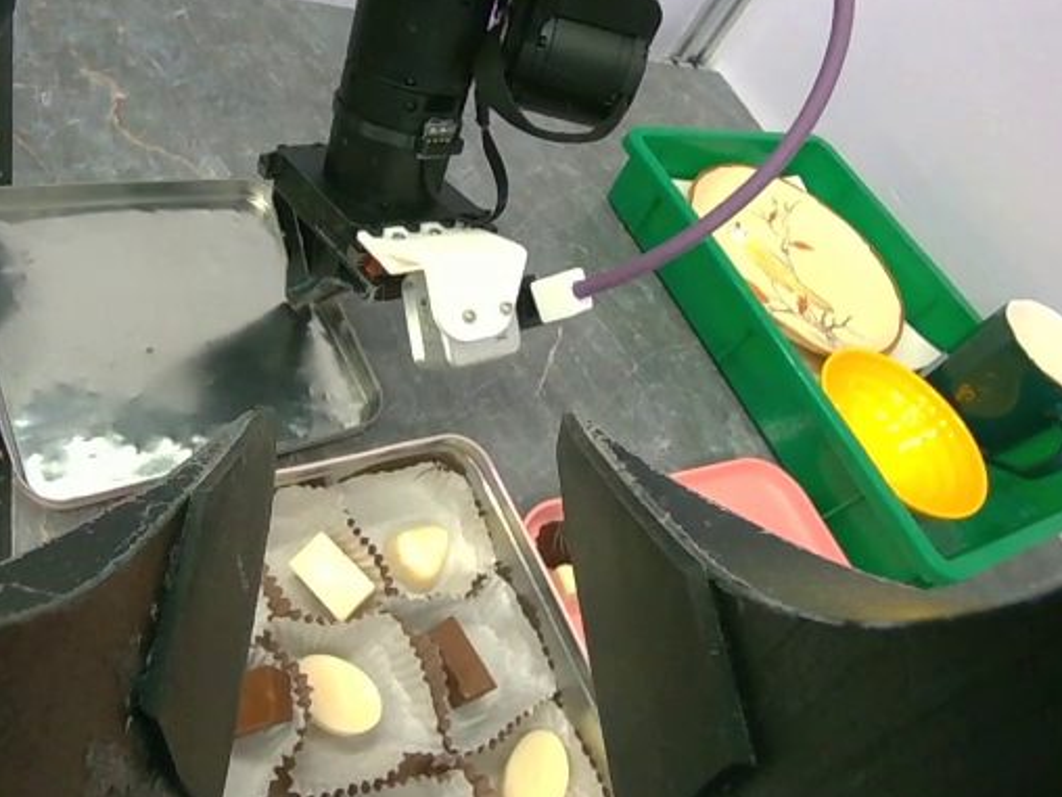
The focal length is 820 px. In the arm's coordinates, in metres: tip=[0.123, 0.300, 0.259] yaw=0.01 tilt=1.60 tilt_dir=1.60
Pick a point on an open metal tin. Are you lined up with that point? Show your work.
Open metal tin: at (511, 540)
Going straight down, the gripper lands at: (202, 766)
Gap right in the image ≈ 0.120 m
Gap up in the image ≈ 0.098 m
Image right, in the arm's axes = (cos(yaw), sin(yaw)) = (cos(0.01), sin(0.01)) = (1.000, 0.010)
Image up, in the arm's axes = (-sin(yaw), cos(yaw)) = (-0.010, 1.000)
Move = gap right * image right + gap up * image up = 0.120 * (1.000, 0.010) + 0.098 * (-0.010, 1.000) = (0.119, 0.099) m
Goal = tip + move = (0.123, 0.300) + (0.119, 0.099) = (0.242, 0.399) m
Length of the move = sqrt(0.119^2 + 0.099^2) = 0.155 m
Lined up (within 0.02 m)? 0.155 >= 0.02, so no
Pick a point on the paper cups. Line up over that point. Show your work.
Paper cups: at (310, 513)
Going straight down, the gripper lands at: (202, 766)
Gap right in the image ≈ 0.026 m
Gap up in the image ≈ 0.099 m
Image right, in the arm's axes = (cos(yaw), sin(yaw)) = (cos(0.01), sin(0.01)) = (1.000, 0.010)
Image up, in the arm's axes = (-sin(yaw), cos(yaw)) = (-0.010, 1.000)
Move = gap right * image right + gap up * image up = 0.026 * (1.000, 0.010) + 0.099 * (-0.010, 1.000) = (0.025, 0.099) m
Goal = tip + move = (0.123, 0.300) + (0.025, 0.099) = (0.148, 0.399) m
Length of the move = sqrt(0.025^2 + 0.099^2) = 0.102 m
Lined up before moving (within 0.02 m)? 0.102 >= 0.02, so no
